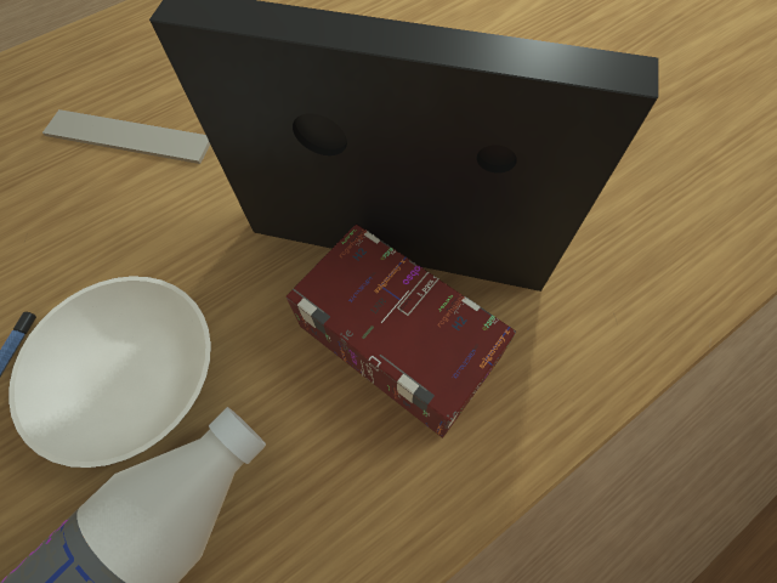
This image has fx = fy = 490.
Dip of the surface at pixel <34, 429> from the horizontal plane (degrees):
61
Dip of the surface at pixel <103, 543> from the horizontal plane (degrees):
3
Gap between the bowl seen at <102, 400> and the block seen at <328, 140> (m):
0.068
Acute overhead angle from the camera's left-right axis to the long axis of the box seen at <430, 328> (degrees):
38
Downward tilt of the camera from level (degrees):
64
